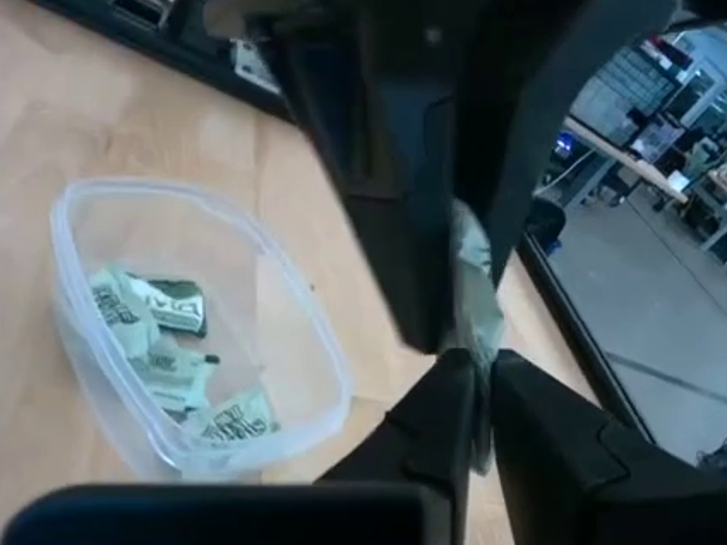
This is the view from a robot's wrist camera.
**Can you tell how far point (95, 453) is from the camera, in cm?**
21.4 cm

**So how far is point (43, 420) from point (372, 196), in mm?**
173 mm

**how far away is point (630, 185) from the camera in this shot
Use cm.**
532.0 cm

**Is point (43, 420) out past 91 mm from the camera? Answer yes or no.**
Yes

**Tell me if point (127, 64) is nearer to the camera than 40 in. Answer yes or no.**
Yes

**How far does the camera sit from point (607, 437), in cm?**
6.5 cm

